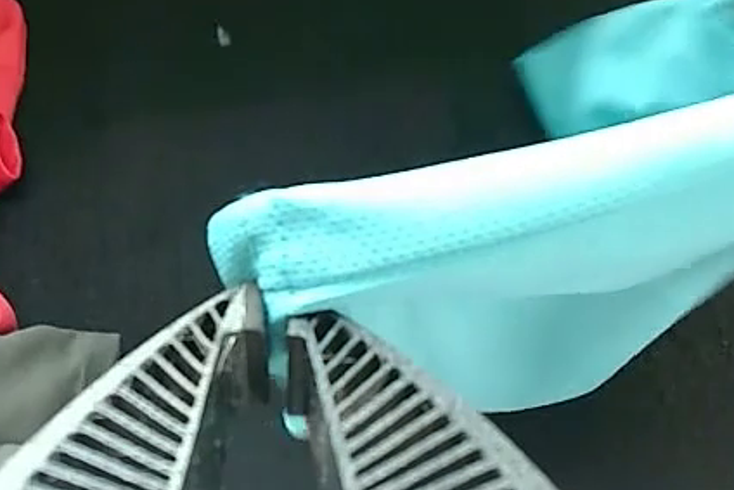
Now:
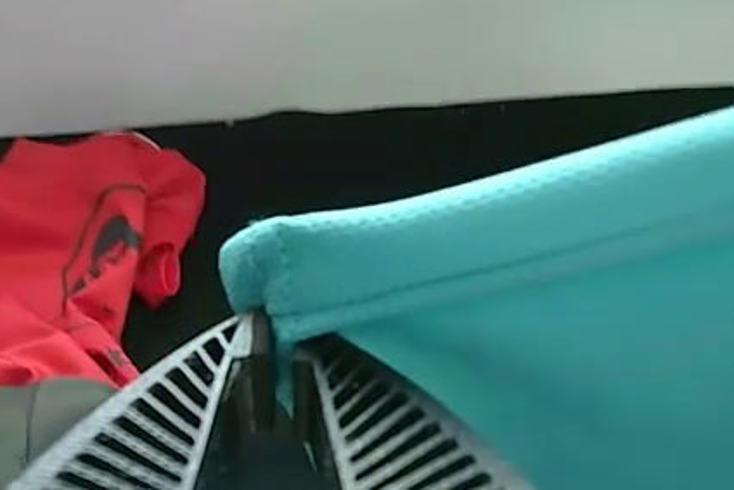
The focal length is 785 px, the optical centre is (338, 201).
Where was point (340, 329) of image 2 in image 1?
moved
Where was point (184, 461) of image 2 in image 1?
on the gripper
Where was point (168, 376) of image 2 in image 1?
on the gripper
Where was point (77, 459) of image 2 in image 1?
on the gripper
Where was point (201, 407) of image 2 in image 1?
on the gripper
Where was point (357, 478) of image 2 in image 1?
on the gripper
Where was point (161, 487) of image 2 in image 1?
on the gripper
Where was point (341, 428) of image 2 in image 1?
on the gripper
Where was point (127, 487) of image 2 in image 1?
on the gripper
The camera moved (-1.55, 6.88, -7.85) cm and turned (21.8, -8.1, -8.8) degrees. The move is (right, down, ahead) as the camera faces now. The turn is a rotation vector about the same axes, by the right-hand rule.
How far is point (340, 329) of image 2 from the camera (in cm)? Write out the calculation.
In image 1: it moved, so can't triangulate
Depth by eye ~ 12.5 cm
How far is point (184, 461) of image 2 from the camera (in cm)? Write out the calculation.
In image 1: it moves with the camera, so can't triangulate
Depth by eye ~ 9.3 cm
